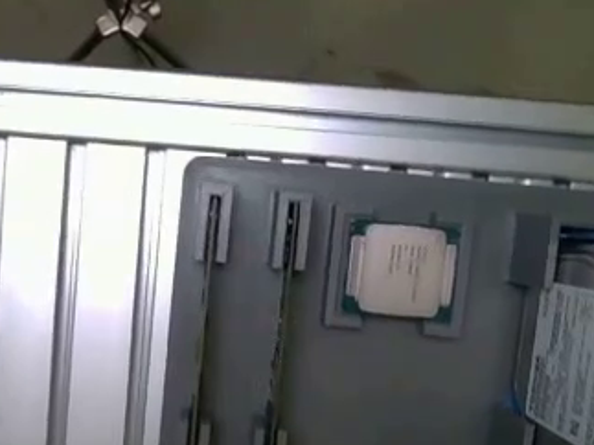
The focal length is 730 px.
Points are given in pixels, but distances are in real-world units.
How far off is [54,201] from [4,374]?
9.0cm

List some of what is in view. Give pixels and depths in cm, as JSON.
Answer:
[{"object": "ram", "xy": [278, 339], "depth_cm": 34.5}, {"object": "processor", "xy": [399, 271], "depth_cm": 34.5}, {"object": "grey tray", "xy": [458, 422], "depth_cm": 36.3}]

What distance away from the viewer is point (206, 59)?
1213 millimetres

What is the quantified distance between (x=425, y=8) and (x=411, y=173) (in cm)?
97.9

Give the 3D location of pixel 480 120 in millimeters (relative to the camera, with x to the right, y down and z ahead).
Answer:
(87, -48, 373)

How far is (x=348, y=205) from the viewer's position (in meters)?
0.353

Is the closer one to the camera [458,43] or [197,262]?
[197,262]

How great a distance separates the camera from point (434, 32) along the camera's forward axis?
127.1 centimetres

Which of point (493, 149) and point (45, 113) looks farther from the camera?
point (493, 149)

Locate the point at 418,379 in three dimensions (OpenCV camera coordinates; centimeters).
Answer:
(5.8, 7.7, 36.0)

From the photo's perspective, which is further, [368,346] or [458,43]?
[458,43]

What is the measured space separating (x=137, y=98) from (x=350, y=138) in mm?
106

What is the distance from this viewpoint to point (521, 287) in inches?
14.44

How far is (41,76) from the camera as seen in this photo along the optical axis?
34.4cm

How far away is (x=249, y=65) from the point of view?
4.017 feet

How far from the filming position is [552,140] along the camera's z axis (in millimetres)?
380

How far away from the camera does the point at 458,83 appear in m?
1.274

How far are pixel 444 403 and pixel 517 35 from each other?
1046 mm
